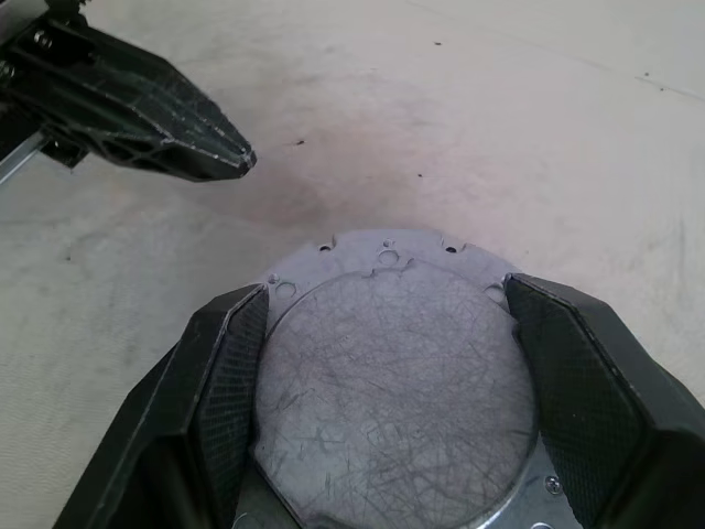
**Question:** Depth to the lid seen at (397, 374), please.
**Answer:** 0.084 m

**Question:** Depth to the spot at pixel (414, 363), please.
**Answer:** 0.085 m

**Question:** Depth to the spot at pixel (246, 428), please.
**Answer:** 0.077 m

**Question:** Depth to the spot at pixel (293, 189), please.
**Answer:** 0.133 m

